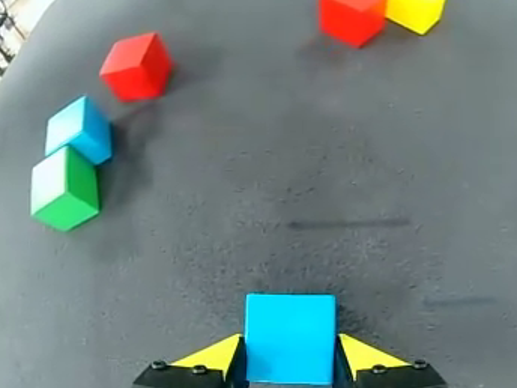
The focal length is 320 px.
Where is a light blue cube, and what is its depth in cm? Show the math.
Position in the image: (290, 337)
Edge pixels: (243, 338), (335, 340)
Size in pixels = √((335 - 243)² + (340 - 338)²) = 92 px
Physical size ≈ 2.9 cm
Distance from the camera = focal length × physical size / size in pixels = 320 × 2.9 / 92 = 10.1 cm
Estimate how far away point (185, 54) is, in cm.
17.8
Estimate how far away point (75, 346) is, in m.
0.126
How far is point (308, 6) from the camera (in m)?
0.185
